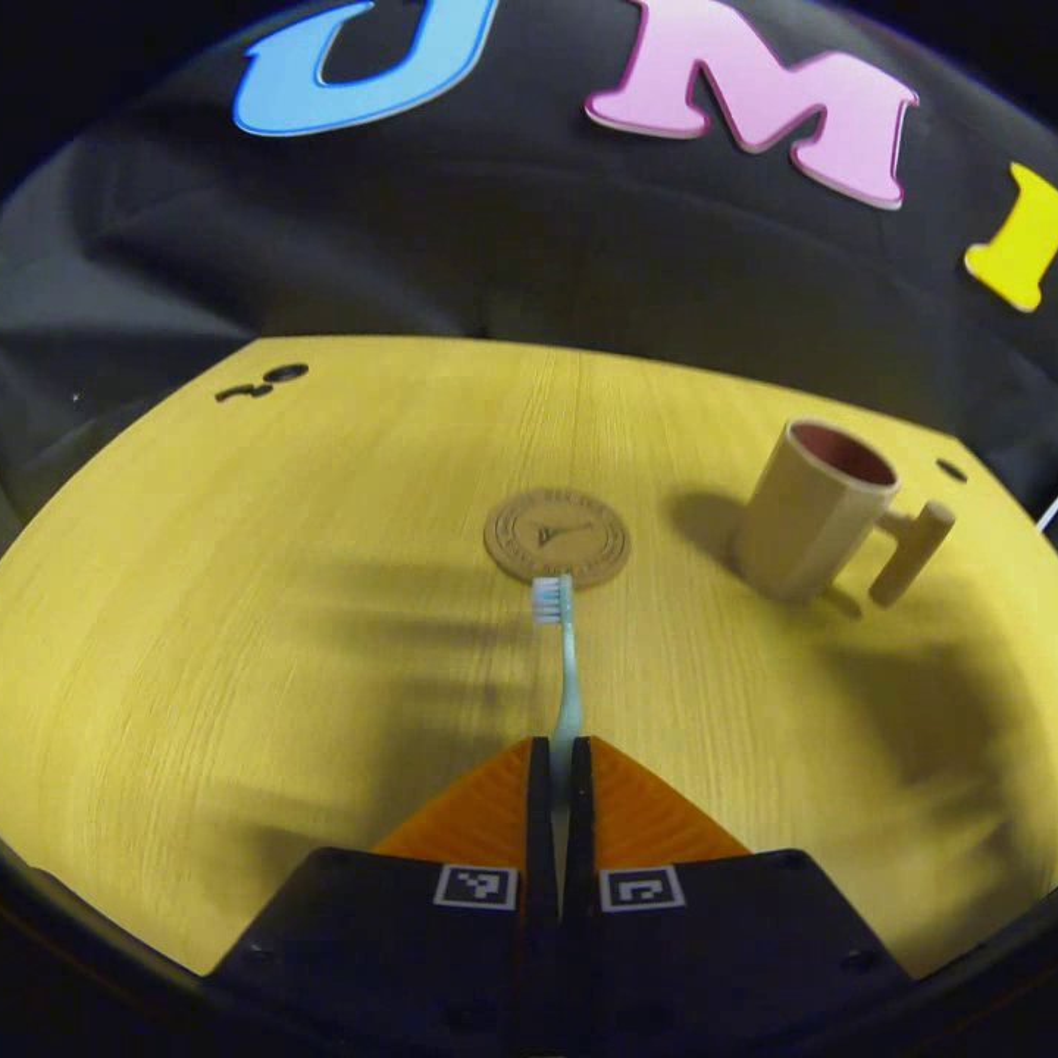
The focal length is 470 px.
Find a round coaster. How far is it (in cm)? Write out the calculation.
Location: (557, 531)
Opposite edges: (485, 526), (629, 546)
Span in pixels = √((629 - 485)² + (546 - 526)²) = 145 px
True span ≈ 9.1 cm
Depth = focal length × true span / span in pixels = 470 × 9.1 / 145 = 29.5 cm
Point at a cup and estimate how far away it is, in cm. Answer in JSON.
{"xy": [819, 509], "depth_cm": 21.6}
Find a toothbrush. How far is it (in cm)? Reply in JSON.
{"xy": [550, 592], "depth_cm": 17.4}
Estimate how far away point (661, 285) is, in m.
0.45
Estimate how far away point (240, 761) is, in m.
0.14
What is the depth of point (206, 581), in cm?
21.3
